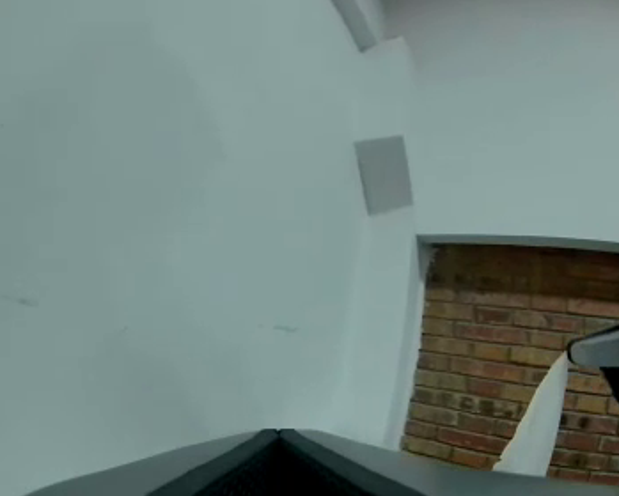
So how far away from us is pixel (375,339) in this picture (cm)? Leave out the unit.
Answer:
71.7
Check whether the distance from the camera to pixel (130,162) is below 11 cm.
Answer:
no
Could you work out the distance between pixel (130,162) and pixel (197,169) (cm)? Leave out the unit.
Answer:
8.7
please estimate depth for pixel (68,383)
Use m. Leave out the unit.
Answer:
0.159
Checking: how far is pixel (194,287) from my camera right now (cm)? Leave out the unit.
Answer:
29.7
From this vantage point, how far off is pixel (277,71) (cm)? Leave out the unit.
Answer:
47.0
